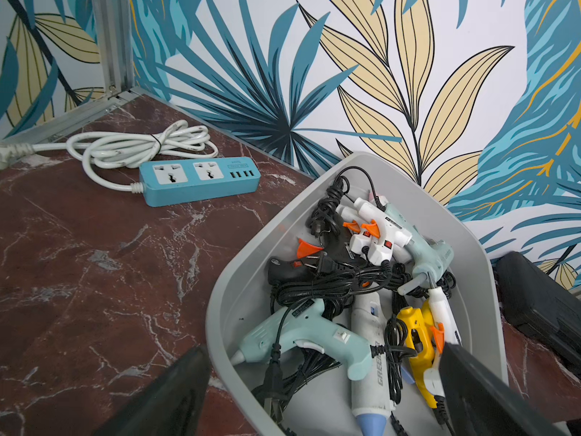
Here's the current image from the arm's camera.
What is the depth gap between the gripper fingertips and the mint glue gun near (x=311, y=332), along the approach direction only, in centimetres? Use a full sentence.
Depth-wise, along the approach, the mint glue gun near (x=311, y=332) lies in front of the fingers by 11.4 centimetres.
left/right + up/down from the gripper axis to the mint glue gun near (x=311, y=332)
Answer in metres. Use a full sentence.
In the gripper's frame, pointing the fingers straight at the mint glue gun near (x=311, y=332) calls for a shift of 0.013 metres left and 0.126 metres down.
